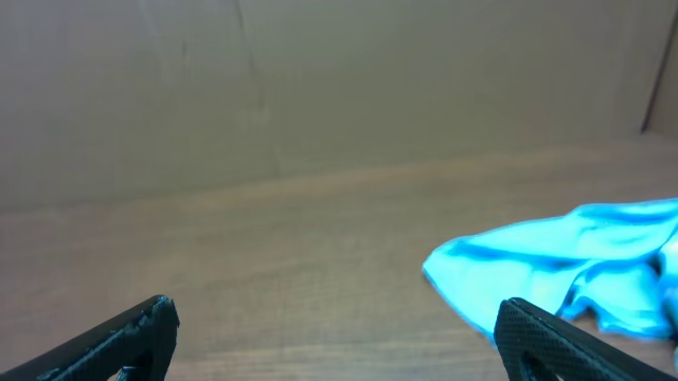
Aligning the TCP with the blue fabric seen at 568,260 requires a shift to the right.
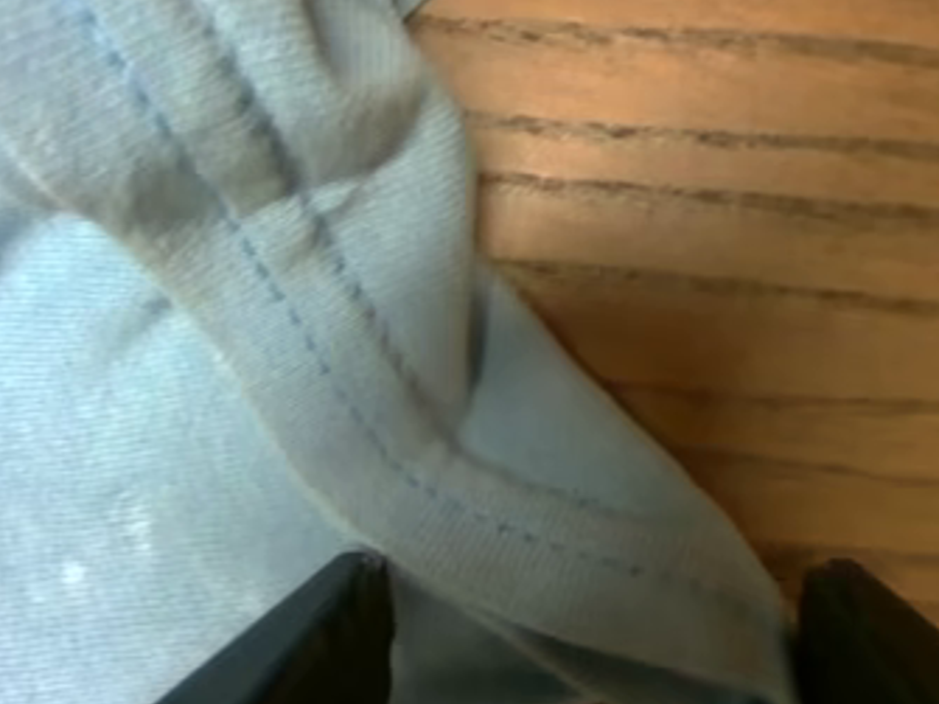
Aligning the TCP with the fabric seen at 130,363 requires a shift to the left.
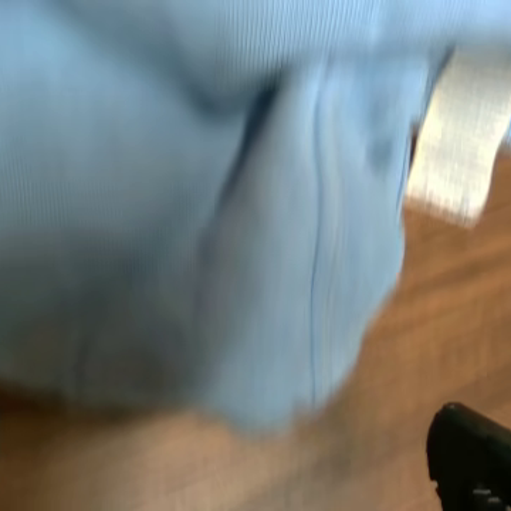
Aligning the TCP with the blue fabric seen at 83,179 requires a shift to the left.
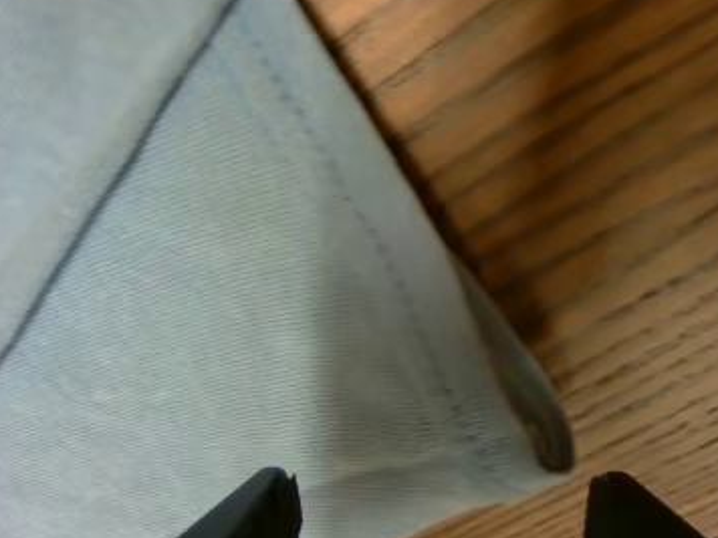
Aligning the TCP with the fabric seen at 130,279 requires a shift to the left.
